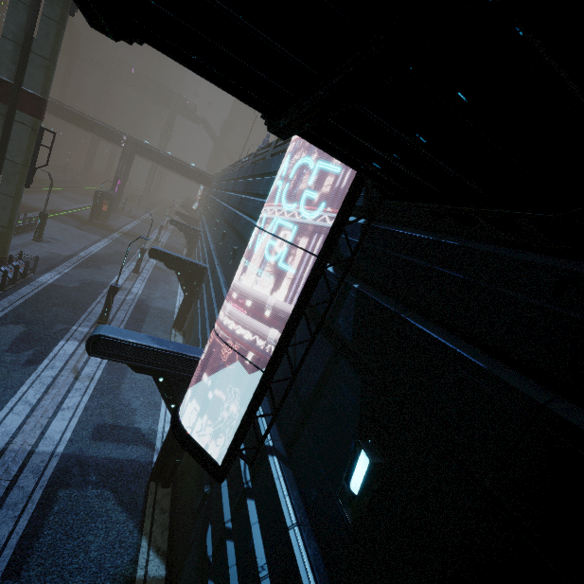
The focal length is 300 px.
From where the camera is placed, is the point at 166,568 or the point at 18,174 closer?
the point at 166,568

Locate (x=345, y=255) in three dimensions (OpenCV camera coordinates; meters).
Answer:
(0.89, -0.61, 4.96)

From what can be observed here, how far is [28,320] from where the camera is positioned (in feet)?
49.6

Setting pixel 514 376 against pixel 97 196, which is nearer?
pixel 514 376

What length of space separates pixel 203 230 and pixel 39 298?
17908mm

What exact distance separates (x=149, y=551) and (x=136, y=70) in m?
104

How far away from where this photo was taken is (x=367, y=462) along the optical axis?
328cm

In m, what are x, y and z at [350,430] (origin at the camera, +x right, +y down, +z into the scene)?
(0.75, 1.77, 3.87)

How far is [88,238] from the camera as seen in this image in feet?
103

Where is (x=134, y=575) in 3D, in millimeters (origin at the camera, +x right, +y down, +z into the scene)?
(-3967, 7146, 7608)

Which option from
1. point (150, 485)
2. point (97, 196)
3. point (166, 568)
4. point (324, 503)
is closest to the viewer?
point (324, 503)

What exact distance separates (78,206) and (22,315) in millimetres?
36866

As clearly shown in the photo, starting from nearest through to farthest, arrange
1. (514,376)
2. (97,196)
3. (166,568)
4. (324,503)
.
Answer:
(514,376), (324,503), (166,568), (97,196)

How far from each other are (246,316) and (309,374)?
109 inches

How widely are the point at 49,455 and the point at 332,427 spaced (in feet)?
33.5

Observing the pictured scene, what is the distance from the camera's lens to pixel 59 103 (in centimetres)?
4182

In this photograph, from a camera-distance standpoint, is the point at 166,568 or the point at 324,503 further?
the point at 166,568

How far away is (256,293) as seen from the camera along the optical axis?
728 centimetres

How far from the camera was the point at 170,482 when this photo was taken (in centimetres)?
1002

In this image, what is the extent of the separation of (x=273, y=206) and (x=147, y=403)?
33.2 ft

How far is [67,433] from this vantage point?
10.4 meters

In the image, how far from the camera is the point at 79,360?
14004 mm

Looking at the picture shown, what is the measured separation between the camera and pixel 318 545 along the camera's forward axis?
151 inches
